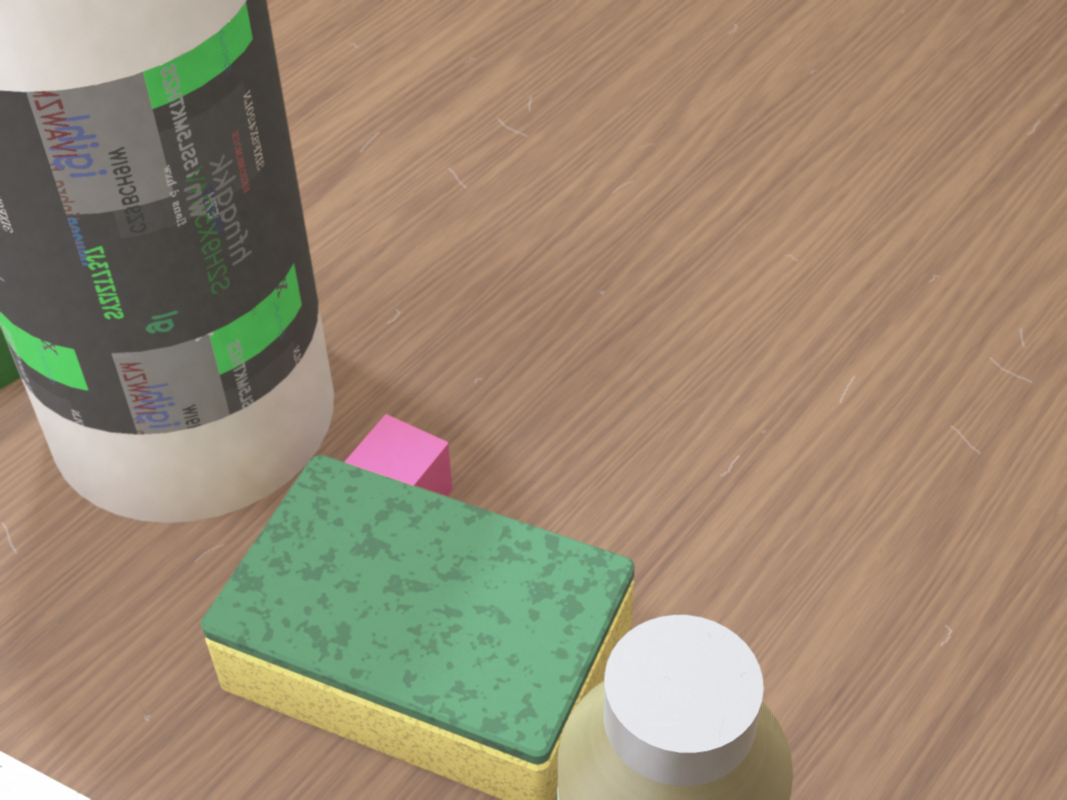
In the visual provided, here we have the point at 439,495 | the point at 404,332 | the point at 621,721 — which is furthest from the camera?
the point at 404,332

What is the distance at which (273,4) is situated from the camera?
62.1cm

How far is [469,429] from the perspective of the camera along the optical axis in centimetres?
46.8

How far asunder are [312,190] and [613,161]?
0.357ft

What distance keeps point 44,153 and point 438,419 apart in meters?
0.164

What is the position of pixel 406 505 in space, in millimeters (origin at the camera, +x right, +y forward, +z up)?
(-34, 409, -28)

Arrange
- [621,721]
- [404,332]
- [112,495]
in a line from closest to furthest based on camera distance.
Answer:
[621,721], [112,495], [404,332]

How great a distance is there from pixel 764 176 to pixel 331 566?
0.775ft

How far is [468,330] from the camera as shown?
0.496 metres

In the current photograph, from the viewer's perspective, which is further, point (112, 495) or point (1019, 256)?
point (1019, 256)

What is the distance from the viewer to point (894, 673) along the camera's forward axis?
40.8 cm

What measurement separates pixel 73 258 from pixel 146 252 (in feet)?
0.057

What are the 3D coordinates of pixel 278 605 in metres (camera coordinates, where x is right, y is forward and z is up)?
(-0.065, 0.388, -0.052)

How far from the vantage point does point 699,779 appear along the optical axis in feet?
0.941

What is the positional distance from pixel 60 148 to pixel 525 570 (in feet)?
0.505

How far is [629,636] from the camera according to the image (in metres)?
0.296

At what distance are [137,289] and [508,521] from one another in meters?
0.113

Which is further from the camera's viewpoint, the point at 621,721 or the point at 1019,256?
the point at 1019,256

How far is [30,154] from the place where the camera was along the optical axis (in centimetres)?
34.3

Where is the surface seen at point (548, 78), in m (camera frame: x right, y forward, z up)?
(0.006, 0.585, 0.124)

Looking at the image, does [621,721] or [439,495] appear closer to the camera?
[621,721]

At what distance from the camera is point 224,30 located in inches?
13.61

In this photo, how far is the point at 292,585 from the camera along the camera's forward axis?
39.2 cm
